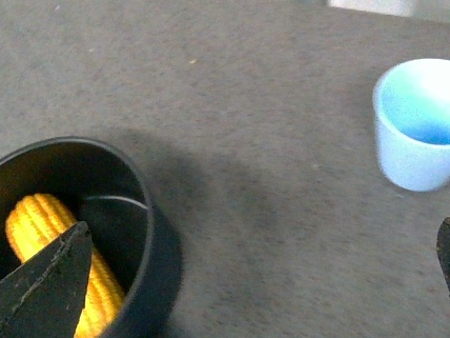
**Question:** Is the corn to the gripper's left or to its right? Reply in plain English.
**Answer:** Should be left.

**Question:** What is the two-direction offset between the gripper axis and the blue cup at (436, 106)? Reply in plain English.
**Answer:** It's 14.8 centimetres right and 6.7 centimetres down.

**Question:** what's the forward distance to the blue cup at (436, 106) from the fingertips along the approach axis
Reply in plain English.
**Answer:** 20.8 centimetres forward.

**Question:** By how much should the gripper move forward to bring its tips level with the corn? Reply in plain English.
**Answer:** About 17.8 centimetres.

